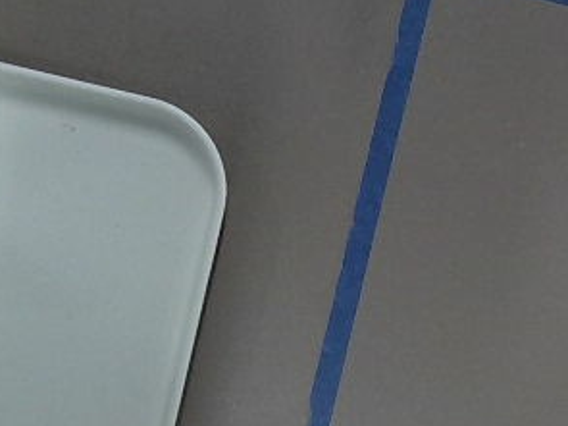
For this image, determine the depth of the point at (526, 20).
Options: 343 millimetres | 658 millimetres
343 millimetres
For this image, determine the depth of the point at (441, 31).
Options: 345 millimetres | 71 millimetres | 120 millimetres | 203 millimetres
345 millimetres
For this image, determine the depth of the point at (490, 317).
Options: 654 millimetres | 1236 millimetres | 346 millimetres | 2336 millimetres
346 millimetres
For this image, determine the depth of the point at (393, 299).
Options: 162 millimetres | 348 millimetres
348 millimetres
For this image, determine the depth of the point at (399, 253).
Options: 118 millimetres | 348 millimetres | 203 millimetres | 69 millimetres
348 millimetres
